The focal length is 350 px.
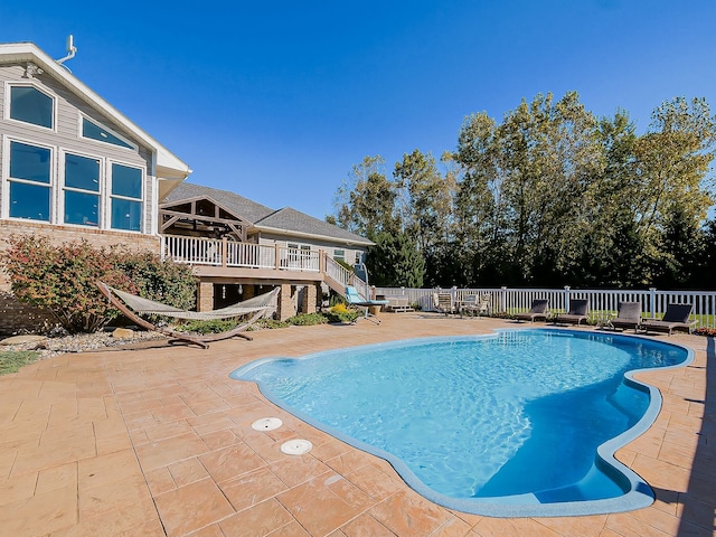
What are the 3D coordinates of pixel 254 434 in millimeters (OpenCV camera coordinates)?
(-1061, 1703, 3545)

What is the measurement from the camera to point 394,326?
12648 millimetres

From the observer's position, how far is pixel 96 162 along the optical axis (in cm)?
1058

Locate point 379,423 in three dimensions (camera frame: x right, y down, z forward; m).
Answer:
(0.31, 2.21, 4.94)

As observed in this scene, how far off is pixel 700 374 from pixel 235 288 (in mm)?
14994

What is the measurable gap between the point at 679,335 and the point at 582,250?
32.4 ft

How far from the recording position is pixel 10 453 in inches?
122

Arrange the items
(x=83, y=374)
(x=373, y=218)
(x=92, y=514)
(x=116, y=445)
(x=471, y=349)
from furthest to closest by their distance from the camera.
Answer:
(x=373, y=218), (x=471, y=349), (x=83, y=374), (x=116, y=445), (x=92, y=514)

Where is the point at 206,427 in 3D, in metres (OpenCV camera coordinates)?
(-1.62, 1.71, 3.70)

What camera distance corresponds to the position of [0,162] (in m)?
9.12

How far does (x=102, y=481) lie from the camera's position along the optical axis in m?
2.69

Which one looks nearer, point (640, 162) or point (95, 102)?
point (95, 102)

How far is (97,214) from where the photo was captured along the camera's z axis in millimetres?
10477

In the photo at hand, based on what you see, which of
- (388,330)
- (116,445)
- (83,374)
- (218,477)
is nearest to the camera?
(218,477)

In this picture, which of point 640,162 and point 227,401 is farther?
point 640,162

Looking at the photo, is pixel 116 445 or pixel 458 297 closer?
pixel 116 445

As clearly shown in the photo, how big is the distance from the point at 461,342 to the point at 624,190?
55.4 feet

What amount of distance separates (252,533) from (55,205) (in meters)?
11.6

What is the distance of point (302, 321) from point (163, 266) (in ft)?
15.4

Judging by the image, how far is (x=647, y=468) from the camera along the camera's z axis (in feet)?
9.42

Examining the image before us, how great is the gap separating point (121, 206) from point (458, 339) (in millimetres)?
11290

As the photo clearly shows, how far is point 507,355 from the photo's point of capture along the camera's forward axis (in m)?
8.86

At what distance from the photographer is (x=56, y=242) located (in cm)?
965
